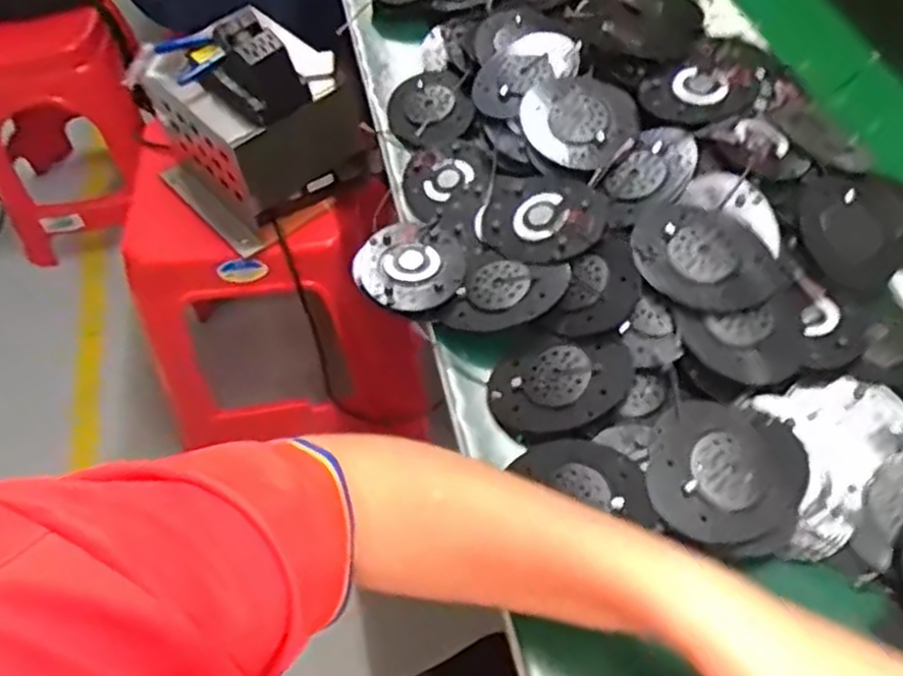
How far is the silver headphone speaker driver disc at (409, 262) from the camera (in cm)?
51.9
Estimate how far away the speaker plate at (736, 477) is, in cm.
41.2
